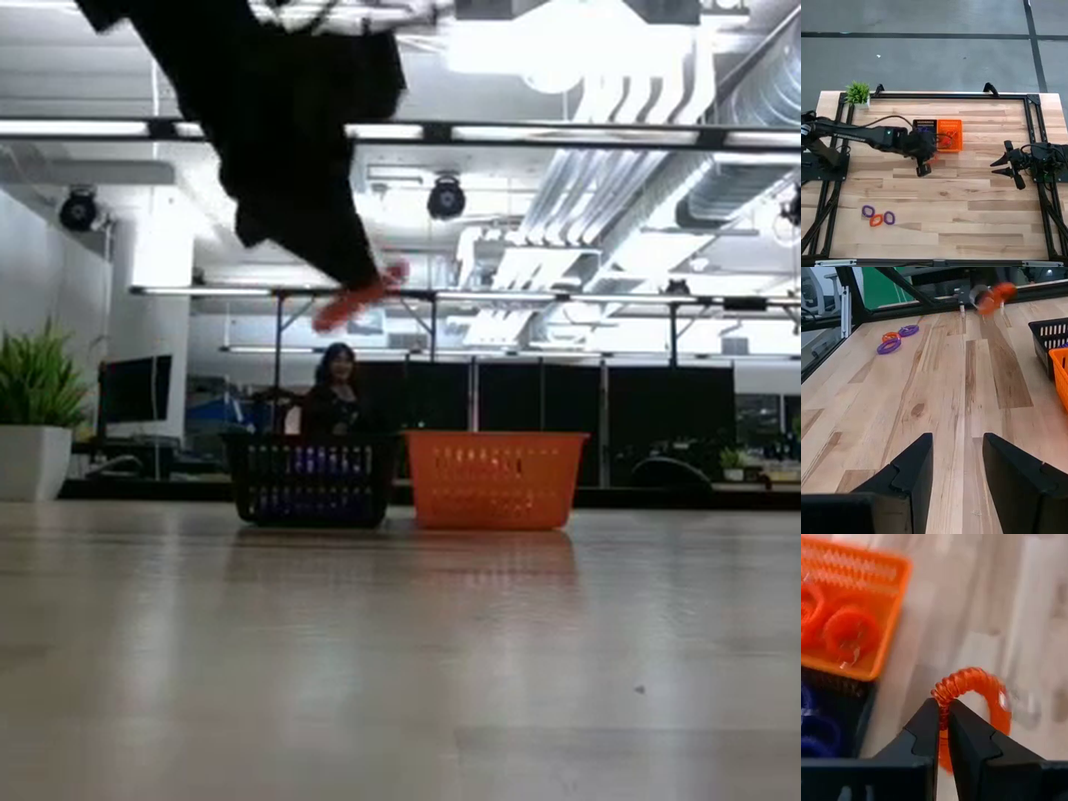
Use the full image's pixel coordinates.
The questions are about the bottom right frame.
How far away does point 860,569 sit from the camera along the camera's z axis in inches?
9.11

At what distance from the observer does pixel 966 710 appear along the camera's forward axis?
3.61 inches

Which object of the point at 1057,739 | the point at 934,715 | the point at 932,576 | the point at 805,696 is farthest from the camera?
the point at 932,576

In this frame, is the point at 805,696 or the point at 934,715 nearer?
the point at 934,715

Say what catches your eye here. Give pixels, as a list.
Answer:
- orange-red spring keychain (974, 685)

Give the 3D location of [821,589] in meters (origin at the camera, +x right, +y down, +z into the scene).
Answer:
(-0.122, -0.084, 0.254)

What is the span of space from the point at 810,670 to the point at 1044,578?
0.280 meters

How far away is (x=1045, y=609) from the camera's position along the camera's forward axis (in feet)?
0.932

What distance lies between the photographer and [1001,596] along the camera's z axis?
0.936ft

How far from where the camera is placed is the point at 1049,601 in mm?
288

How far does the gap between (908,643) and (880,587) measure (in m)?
0.065

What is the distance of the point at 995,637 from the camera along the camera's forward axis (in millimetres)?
270

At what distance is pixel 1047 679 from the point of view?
0.261 metres

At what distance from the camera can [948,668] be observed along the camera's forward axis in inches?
10.08

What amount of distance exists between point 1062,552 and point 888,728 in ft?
0.989

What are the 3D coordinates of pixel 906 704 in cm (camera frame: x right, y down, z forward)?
(-2.9, 3.7, 24.2)

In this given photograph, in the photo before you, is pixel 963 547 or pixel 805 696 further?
pixel 963 547

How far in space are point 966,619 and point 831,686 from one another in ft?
0.521
